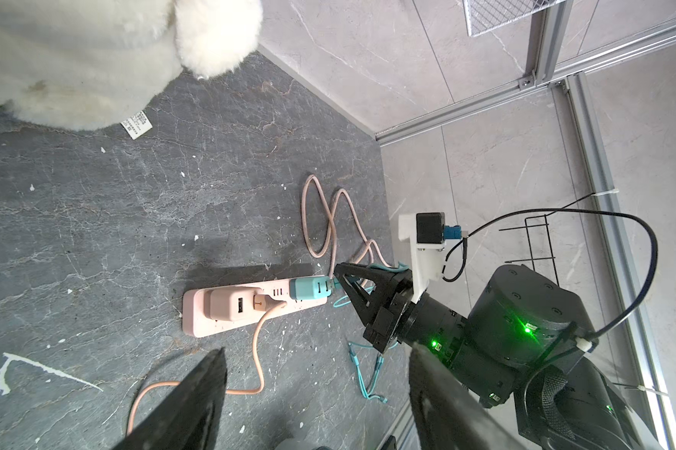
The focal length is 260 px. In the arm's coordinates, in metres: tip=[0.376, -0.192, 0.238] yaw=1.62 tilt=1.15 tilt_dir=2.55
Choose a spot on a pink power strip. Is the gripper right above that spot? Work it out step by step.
Pink power strip: at (199, 326)
Going straight down, the gripper lands at: (113, 340)
Offset right in the image: about 0.061 m
Offset up in the image: about 0.009 m
Image right, in the arm's axes = (cos(yaw), sin(yaw)) = (cos(1.62), sin(1.62)) = (-0.049, 0.999)
Image up, in the arm's axes = (-sin(yaw), cos(yaw)) = (-0.999, -0.049)
Move = offset right * image right + offset up * image up = 0.061 * (-0.049, 0.999) + 0.009 * (-0.999, -0.049) = (-0.012, 0.060) m
Target = tip + move = (0.376, -0.192) + (-0.012, 0.060) = (0.364, -0.132) m
Distance to move = sqrt((-0.012)^2 + 0.060^2) = 0.061 m
Lined up (within 0.02 m)? 0.061 >= 0.02, so no
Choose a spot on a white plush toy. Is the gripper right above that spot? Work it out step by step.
White plush toy: at (74, 62)
Going straight down, the gripper lands at: (113, 340)
Offset right in the image: about -0.082 m
Offset up in the image: about 0.152 m
Image right, in the arm's axes = (cos(yaw), sin(yaw)) = (cos(1.62), sin(1.62)) = (-0.049, 0.999)
Image up, in the arm's axes = (-sin(yaw), cos(yaw)) = (-0.999, -0.049)
Move = offset right * image right + offset up * image up = -0.082 * (-0.049, 0.999) + 0.152 * (-0.999, -0.049) = (-0.148, -0.089) m
Target = tip + move = (0.376, -0.192) + (-0.148, -0.089) = (0.228, -0.281) m
Distance to move = sqrt((-0.148)^2 + (-0.089)^2) = 0.173 m
Lined up (within 0.02 m)? 0.173 >= 0.02, so no
